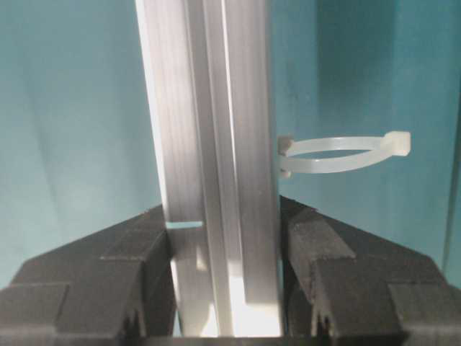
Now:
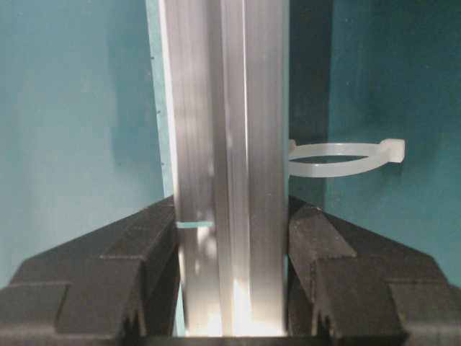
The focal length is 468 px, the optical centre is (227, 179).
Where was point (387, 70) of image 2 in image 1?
[315, 16]
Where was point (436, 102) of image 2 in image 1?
[341, 32]
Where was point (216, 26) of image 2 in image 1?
out of view
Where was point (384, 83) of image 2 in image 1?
[314, 23]
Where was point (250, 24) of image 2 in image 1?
out of view
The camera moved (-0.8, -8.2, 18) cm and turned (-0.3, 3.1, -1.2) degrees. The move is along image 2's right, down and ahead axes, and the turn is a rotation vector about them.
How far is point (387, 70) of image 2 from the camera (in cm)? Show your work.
Same point in image 1: (315, 16)
Lens distortion: small
Without the rotation = (315, 16) rotated by (0.3, -3.1, 1.2) degrees = (293, 16)
Disparity in x = 293 - 387 = -94 px
Pixels from centre = 293 - 227 = 66 px
Depth = (focal length · move right - pixels from centre · move ahead) / disparity = (468 · (-0.8) - 66 · 18) / (-94) = (-374.4 - 1188) / (-94) = -1562.4 / (-94) = 16.6 cm
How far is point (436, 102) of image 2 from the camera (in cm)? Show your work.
Same point in image 1: (341, 32)
Lens distortion: small
Without the rotation = (341, 32) rotated by (0.3, -3.1, 1.2) degrees = (318, 33)
Disparity in x = 318 - 436 = -118 px
Pixels from centre = 318 - 227 = 91 px
Depth = (focal length · move right - pixels from centre · move ahead) / disparity = (468 · (-0.8) - 91 · 18) / (-118) = (-374.4 - 1638) / (-118) = -2012.4 / (-118) = 17.1 cm
